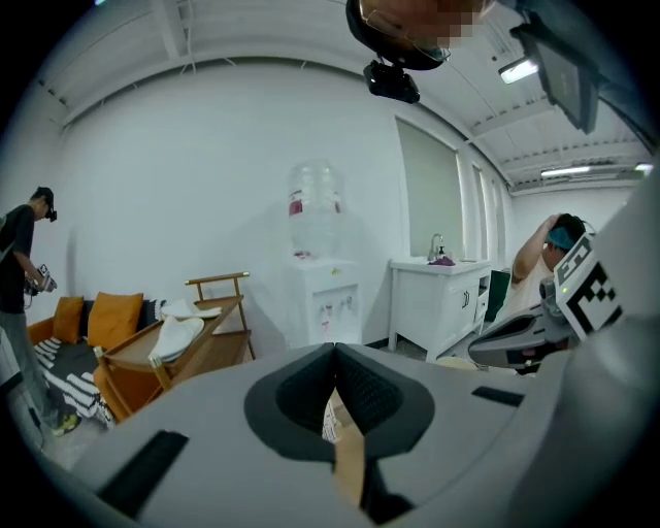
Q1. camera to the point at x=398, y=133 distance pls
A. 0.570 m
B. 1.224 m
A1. B

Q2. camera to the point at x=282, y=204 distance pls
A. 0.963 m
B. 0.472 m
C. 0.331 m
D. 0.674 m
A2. A

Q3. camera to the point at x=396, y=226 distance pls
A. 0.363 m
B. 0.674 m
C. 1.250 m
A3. C

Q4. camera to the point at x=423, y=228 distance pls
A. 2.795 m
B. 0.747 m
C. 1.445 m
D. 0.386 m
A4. C

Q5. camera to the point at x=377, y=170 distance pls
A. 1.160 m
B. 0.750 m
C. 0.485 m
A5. A

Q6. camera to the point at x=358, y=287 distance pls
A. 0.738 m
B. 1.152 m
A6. A

